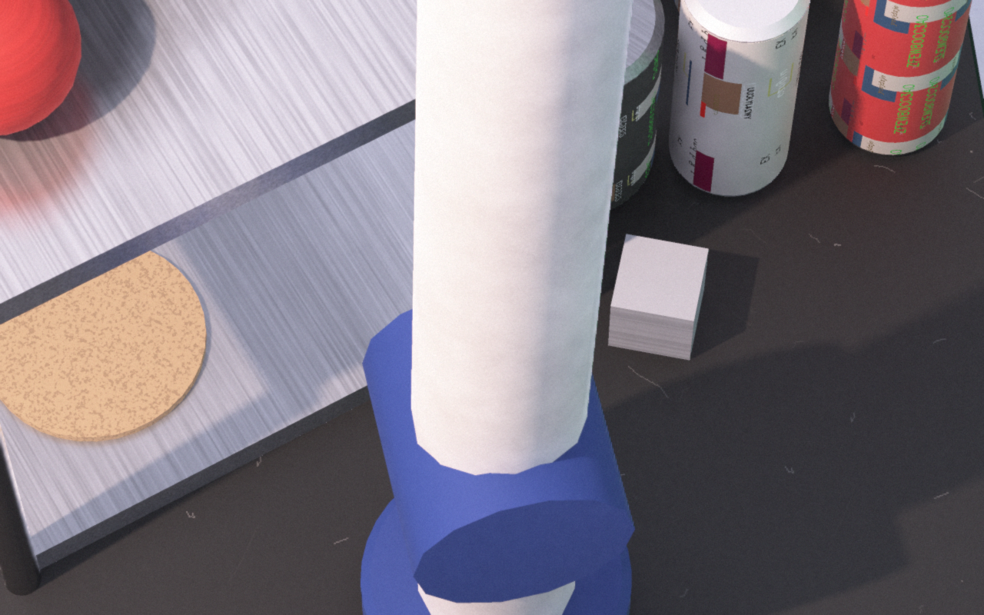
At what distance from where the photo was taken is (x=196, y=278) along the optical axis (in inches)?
60.30

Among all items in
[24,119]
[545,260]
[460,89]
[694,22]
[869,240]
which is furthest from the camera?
[869,240]

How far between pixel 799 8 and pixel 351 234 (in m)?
0.22

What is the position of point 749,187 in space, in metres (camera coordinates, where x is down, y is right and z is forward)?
(-0.053, 0.113, 1.559)

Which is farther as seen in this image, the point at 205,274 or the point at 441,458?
the point at 205,274

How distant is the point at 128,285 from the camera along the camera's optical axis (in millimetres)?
1525

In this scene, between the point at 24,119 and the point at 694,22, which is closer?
the point at 24,119

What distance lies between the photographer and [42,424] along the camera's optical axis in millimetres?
1494

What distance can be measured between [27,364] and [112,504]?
75mm

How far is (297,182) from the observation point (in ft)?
5.10

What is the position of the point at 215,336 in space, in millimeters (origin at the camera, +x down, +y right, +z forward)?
(12, -118, 1518)

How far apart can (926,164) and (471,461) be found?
37.4cm

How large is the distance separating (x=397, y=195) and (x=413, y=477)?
10.51 inches

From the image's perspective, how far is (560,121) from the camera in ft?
3.54

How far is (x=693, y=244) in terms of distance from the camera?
1.56 m

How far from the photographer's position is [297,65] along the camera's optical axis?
133.7 cm

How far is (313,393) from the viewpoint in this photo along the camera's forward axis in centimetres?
150.5
